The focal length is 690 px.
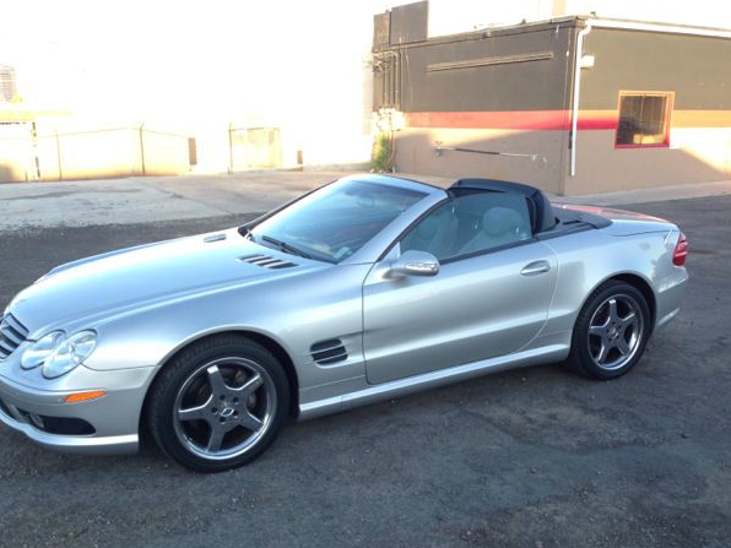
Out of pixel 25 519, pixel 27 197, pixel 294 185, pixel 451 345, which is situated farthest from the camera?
pixel 294 185

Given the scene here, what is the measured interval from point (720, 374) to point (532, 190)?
1.87 m

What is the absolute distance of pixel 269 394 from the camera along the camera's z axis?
3557mm

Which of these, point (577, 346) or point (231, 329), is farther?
point (577, 346)

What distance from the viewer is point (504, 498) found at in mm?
3302

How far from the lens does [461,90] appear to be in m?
18.6

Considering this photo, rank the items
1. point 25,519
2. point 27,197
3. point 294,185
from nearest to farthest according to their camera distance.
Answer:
point 25,519 < point 27,197 < point 294,185

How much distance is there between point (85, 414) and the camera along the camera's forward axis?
10.5 ft

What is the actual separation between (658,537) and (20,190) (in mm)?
17069

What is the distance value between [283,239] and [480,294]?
50.6 inches

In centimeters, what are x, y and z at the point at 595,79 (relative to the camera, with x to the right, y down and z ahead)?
(521, -442, 1571)

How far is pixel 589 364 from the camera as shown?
4.62 metres

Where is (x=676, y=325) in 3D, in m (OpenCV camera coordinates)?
(2.70, 0.45, 6.00)

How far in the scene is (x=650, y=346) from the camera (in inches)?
215

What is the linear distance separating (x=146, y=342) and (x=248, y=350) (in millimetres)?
485

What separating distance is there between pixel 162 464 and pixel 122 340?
0.77 m

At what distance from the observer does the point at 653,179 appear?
1733cm

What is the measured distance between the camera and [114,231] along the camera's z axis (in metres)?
11.0

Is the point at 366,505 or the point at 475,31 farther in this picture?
the point at 475,31

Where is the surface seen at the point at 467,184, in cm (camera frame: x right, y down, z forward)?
(67, -58, 453)

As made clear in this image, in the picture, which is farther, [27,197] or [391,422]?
[27,197]

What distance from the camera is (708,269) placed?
8230mm

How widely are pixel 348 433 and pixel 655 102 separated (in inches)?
626
